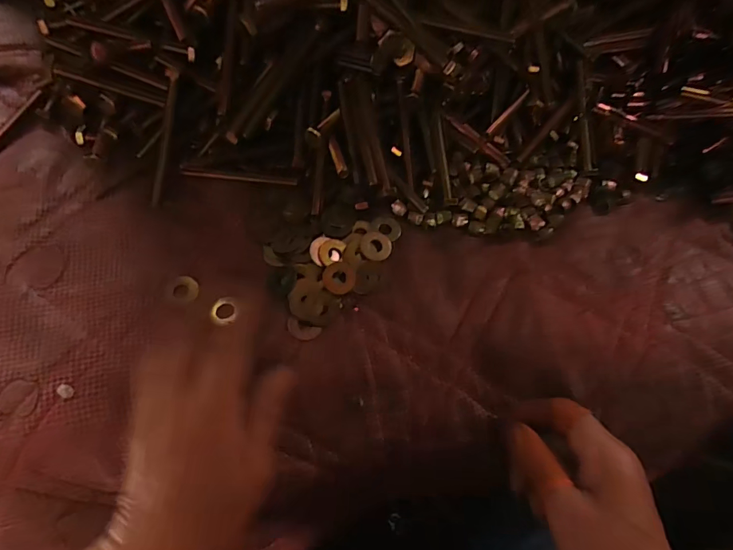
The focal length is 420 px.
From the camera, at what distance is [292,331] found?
29.3 cm

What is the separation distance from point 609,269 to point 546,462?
0.540ft

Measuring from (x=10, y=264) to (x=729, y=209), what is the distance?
56.7 cm

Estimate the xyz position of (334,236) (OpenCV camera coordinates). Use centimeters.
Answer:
(-2.5, -3.0, 33.1)

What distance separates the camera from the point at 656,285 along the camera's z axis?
0.328 metres

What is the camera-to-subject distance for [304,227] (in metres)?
0.336

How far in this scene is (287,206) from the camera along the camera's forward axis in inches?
13.65

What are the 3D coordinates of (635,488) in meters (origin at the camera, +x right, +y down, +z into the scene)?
(0.145, 0.115, 0.228)

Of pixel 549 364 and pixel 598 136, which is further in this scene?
pixel 598 136

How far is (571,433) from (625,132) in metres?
0.292

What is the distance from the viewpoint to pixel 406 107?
0.362m

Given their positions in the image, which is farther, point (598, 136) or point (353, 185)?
point (598, 136)

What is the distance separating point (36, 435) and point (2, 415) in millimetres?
26

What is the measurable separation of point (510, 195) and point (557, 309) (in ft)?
0.346

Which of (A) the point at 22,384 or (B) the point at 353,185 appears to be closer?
(A) the point at 22,384

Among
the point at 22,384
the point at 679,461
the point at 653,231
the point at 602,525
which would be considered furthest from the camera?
the point at 653,231

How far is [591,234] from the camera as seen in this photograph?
1.124ft

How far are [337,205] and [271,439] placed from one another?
0.188 m

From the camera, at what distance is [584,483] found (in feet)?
0.775

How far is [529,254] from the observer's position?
336 millimetres

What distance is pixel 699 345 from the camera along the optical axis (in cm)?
30.4

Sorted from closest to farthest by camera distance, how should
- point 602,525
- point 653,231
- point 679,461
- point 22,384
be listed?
1. point 602,525
2. point 22,384
3. point 679,461
4. point 653,231

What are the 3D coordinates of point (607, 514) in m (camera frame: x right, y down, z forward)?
(0.127, 0.126, 0.223)
